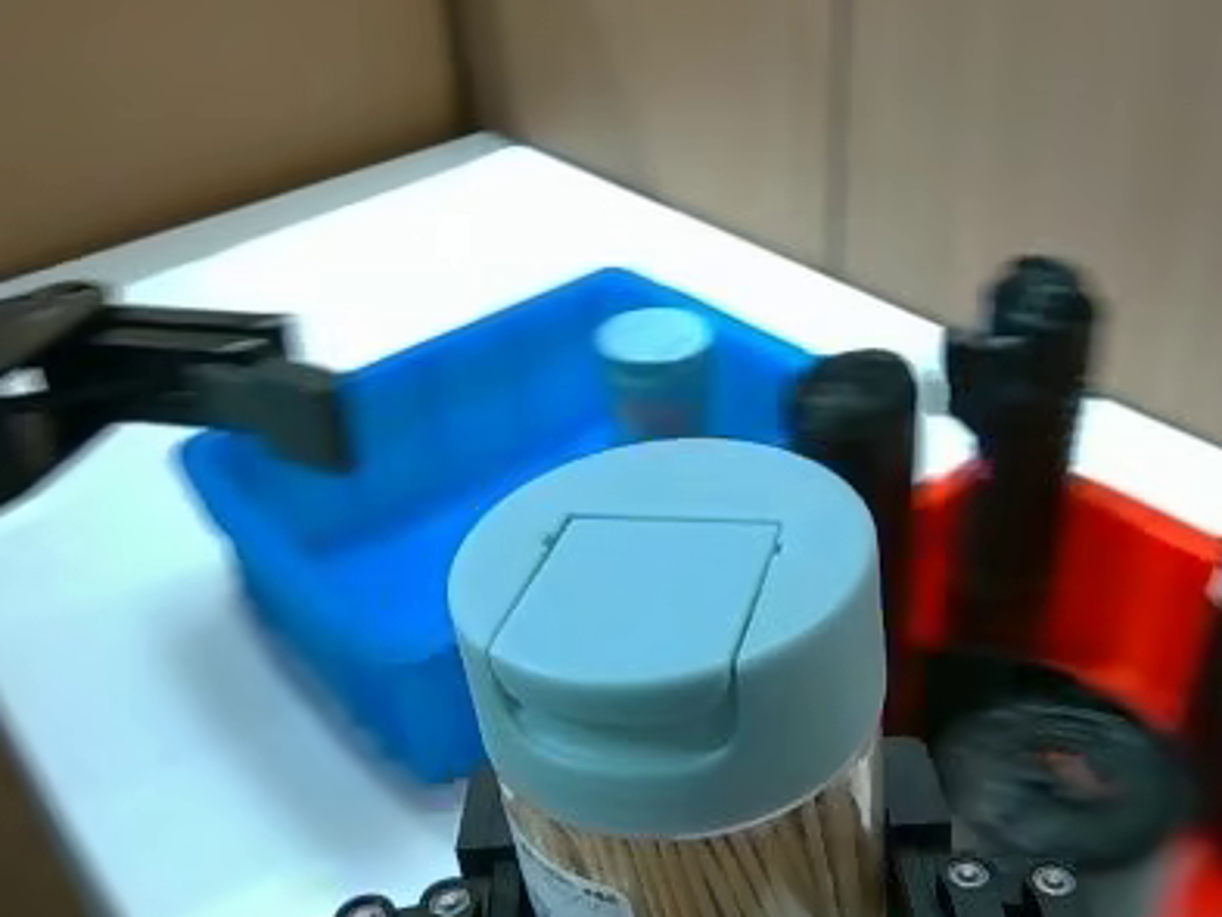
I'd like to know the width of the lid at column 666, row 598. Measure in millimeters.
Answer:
41 millimeters
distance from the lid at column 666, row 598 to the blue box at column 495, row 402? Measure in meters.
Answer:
0.471 meters
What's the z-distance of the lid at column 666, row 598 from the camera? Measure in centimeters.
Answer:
11.9 centimeters
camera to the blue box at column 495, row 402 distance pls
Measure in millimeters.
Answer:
582 millimeters
